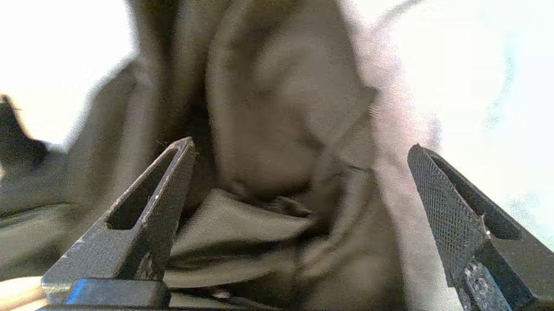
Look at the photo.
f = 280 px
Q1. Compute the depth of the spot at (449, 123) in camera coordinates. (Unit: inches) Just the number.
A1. 8.4

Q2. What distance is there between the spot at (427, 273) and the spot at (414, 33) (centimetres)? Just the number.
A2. 19.0

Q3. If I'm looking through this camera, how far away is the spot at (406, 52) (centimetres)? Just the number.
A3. 22.8

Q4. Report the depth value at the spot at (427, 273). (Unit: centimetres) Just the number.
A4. 21.0

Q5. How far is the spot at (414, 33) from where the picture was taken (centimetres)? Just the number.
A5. 22.6

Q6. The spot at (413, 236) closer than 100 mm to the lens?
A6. No

